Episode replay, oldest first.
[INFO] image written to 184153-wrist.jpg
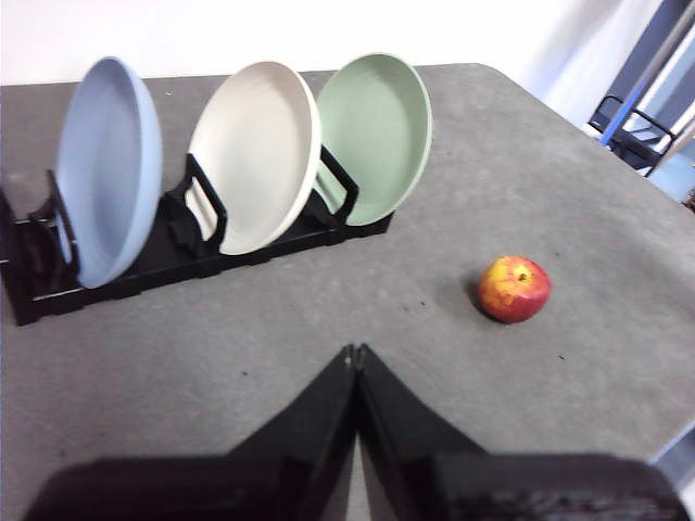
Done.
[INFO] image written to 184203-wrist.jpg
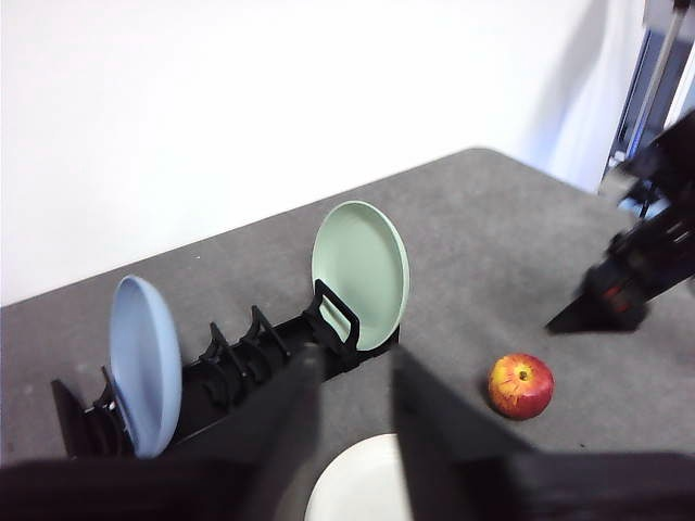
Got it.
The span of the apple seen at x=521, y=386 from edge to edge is 7 cm.
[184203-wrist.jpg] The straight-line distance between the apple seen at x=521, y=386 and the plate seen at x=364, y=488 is 21 cm.
